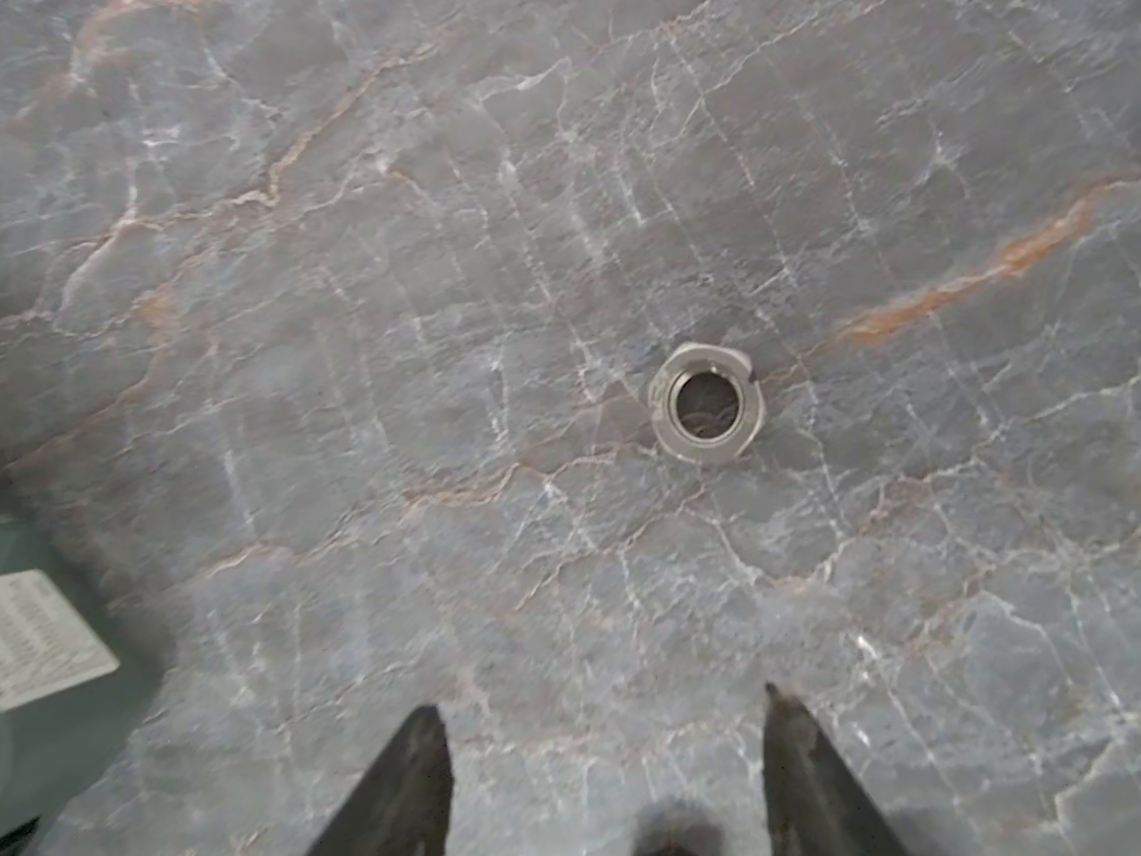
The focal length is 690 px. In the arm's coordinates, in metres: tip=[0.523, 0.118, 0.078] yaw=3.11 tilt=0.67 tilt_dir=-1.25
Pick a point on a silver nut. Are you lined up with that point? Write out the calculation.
Silver nut: at (702, 397)
Where the gripper would land, going straight down: (668, 639)
Gap right in the image ~ 0.008 m
Gap up in the image ~ 0.050 m
Image right, in the arm's axes = (cos(yaw), sin(yaw)) = (cos(3.11), sin(3.11)) = (-1.000, 0.032)
Image up, in the arm's axes = (-sin(yaw), cos(yaw)) = (-0.032, -1.000)
Move = gap right * image right + gap up * image up = 0.008 * (-1.000, 0.032) + 0.050 * (-0.032, -1.000) = (-0.010, -0.050) m
Goal = tip + move = (0.523, 0.118) + (-0.010, -0.050) = (0.513, 0.068) m
Distance to move = sqrt((-0.010)**2 + (-0.050)**2) = 0.051 m
Lined up (within 0.02 m)? 0.051 >= 0.02, so no
